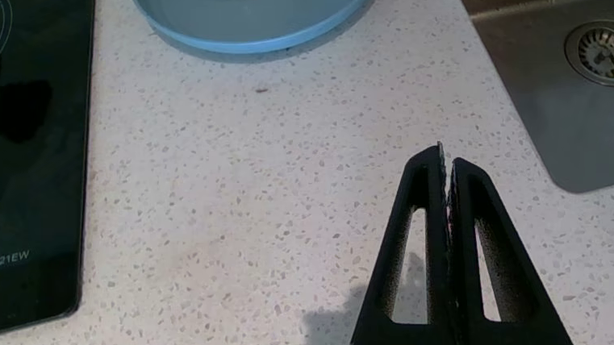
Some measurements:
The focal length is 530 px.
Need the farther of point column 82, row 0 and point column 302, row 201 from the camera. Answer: Point column 82, row 0
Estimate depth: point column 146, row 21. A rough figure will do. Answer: 0.44m
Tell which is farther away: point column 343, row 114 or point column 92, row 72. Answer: Point column 92, row 72
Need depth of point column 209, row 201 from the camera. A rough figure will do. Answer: 0.34m
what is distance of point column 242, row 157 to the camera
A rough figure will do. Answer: 0.36m
